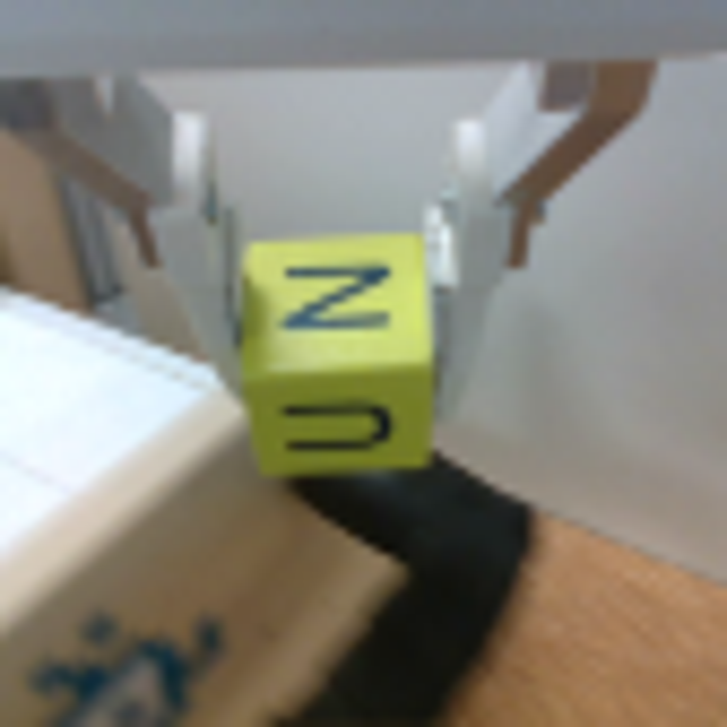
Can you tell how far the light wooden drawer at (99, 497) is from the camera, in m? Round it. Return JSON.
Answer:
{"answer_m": 0.23}
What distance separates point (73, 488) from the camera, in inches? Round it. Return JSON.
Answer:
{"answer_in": 13}
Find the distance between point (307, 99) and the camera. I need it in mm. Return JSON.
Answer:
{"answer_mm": 418}
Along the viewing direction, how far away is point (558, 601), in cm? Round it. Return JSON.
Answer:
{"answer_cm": 41}
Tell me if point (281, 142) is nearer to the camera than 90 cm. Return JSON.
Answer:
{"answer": true}
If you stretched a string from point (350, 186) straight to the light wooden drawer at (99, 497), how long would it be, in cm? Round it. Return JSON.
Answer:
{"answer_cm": 24}
